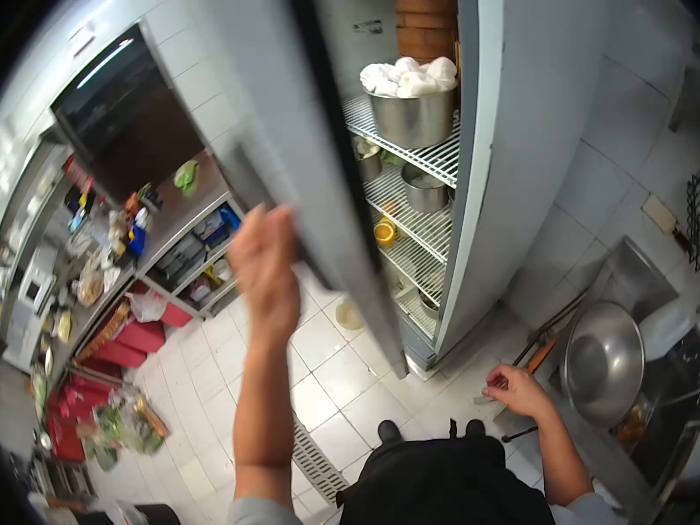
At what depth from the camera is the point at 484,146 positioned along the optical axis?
22.5 centimetres

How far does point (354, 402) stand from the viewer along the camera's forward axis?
53.71 inches

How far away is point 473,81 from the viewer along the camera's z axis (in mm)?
179

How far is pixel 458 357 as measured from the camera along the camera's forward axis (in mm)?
1299

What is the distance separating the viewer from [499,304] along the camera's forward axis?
1.263 metres

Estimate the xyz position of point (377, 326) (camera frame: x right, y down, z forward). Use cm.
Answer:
(4.2, 10.0, 41.0)

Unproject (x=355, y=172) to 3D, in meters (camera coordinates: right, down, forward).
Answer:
(0.003, -0.060, 0.173)

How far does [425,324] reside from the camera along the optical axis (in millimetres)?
1033

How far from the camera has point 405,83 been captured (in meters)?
0.316

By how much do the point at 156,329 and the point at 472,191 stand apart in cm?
236.1

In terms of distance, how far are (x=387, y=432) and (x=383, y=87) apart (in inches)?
57.07

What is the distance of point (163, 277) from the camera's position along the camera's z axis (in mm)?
1414

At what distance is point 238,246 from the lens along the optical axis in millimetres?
201

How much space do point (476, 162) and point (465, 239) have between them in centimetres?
14.1

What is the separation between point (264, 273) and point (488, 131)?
0.236 m

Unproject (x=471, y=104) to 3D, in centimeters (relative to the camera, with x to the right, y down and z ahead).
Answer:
(11.0, -15.1, 20.1)
